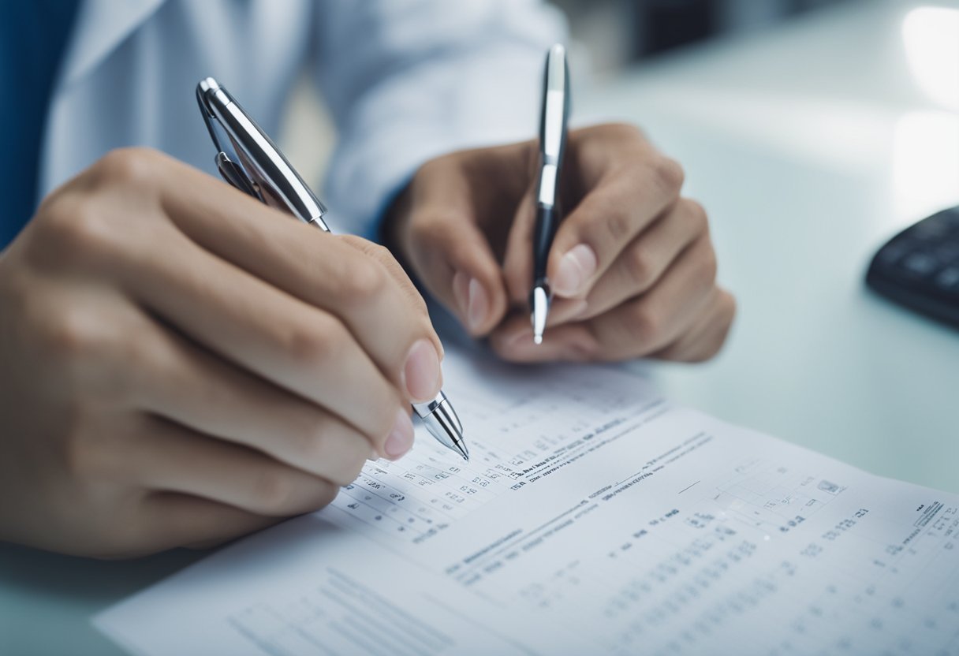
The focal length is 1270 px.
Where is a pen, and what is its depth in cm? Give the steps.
Position in the image: (292, 199)
Edge pixels: (199, 83), (467, 457)
Size in pixels = √((467 - 199)² + (457 - 83)²) = 460 px
True size ≈ 13.2 cm
Distance = focal length × true size / size in pixels = 1270 × 13.2 / 460 = 36.4 cm
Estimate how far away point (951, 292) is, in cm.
47.8
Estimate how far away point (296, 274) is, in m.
0.322
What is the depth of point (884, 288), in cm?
50.7
